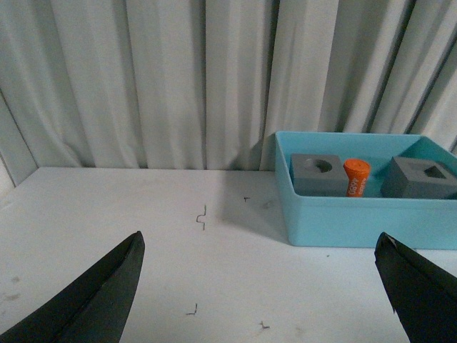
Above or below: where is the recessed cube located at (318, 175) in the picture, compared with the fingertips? above
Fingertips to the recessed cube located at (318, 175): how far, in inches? 16.2
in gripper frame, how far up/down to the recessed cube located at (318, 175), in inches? down by 6.8
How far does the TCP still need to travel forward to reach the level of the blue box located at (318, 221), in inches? 10.1
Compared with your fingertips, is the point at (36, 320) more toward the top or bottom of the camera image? bottom
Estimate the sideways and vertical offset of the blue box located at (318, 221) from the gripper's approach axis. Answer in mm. right by 126 / down by 202
